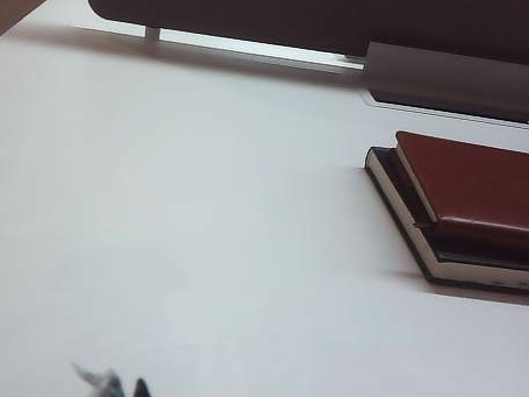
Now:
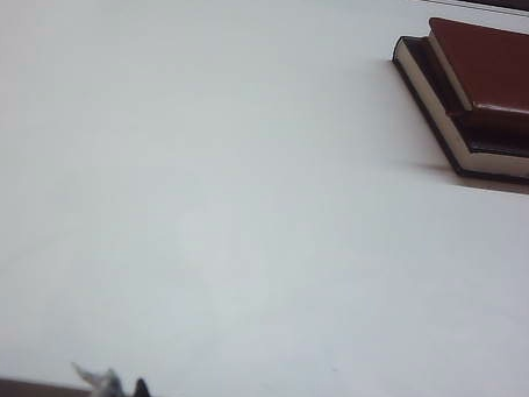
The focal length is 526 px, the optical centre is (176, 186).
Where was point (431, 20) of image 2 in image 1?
[398, 133]
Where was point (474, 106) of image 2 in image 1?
[439, 218]
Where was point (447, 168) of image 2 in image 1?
[418, 275]
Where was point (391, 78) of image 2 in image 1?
[364, 186]
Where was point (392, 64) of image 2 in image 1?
[365, 172]
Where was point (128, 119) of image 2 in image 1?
[117, 228]
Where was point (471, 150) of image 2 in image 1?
[439, 260]
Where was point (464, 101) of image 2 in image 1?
[430, 213]
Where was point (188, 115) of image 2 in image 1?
[174, 224]
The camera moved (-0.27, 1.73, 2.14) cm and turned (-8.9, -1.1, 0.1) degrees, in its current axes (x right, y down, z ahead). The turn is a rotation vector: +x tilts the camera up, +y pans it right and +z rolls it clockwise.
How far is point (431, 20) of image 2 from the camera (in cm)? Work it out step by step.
In image 1: (398, 133)
Lens distortion: small
Corrected for the turn = (398, 133) rotated by (8.9, 1.1, -0.1) degrees = (416, 47)
Parallax in y = 47 - 20 = 27 px
Pixels from centre = 47 - 186 = -139 px
Depth = (focal length × move down - pixels from centre × move ahead) / parallax = (526 × 1.73 - (-139) × 2.14) / 27 = (909.98 - (-297.46)) / 27 = 1207.44 / 27 = 44.7 cm
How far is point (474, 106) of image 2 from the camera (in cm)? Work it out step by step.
In image 1: (439, 218)
Lens distortion: small
Corrected for the turn = (439, 218) rotated by (8.9, 1.1, -0.1) degrees = (452, 136)
Parallax in y = 136 - 106 = 30 px
Pixels from centre = 136 - 186 = -50 px
Depth = (focal length × move down - pixels from centre × move ahead) / parallax = (526 × 1.73 - (-50) × 2.14) / 30 = (909.98 - (-107)) / 30 = 1016.98 / 30 = 33.9 cm
